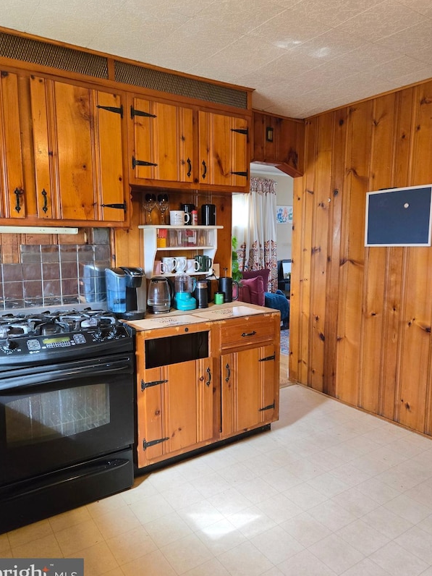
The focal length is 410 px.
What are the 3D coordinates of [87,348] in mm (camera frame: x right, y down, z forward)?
(-662, 310, 2126)

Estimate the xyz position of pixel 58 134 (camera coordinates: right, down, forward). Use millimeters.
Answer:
(-877, -855, 2295)

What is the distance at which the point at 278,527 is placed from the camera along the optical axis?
204 cm

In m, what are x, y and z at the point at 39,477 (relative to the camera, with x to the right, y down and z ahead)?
(-0.88, 0.95, 2.07)

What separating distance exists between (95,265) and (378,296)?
2.11 meters

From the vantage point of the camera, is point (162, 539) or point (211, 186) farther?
point (211, 186)

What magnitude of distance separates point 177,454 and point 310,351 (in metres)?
1.72

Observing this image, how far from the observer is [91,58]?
237cm

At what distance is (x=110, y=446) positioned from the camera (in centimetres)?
227

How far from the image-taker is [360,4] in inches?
72.9

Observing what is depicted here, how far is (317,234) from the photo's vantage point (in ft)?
12.1

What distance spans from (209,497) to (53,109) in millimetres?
2294

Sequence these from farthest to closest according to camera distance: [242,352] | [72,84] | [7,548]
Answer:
[242,352], [72,84], [7,548]

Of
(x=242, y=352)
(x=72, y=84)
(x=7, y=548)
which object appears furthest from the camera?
(x=242, y=352)

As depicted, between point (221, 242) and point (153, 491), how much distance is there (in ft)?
6.06

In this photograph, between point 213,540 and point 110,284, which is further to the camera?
point 110,284

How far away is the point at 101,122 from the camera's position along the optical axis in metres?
2.42

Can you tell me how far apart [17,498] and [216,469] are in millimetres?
1107

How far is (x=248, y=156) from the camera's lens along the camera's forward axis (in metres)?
3.05

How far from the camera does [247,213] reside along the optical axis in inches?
269

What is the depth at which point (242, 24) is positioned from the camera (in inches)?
79.9

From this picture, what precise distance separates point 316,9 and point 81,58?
1.31m

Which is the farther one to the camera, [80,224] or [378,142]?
[378,142]
